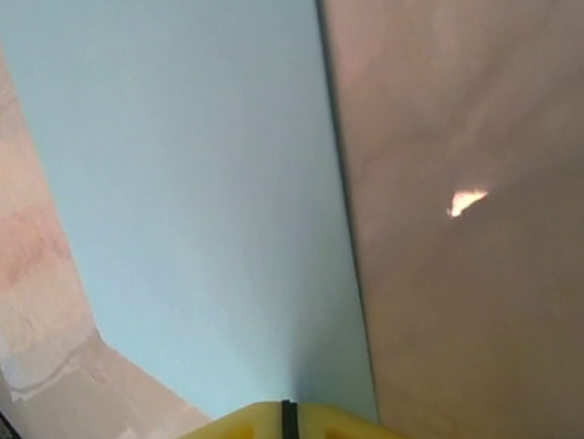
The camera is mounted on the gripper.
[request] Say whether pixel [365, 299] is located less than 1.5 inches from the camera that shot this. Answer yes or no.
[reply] no
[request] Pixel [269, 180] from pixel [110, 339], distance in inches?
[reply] Going straight from pixel [269, 180] to pixel [110, 339] covers 3.8 inches.
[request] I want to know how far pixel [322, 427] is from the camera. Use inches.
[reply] Judging by eye, pixel [322, 427] is 3.2 inches from the camera.
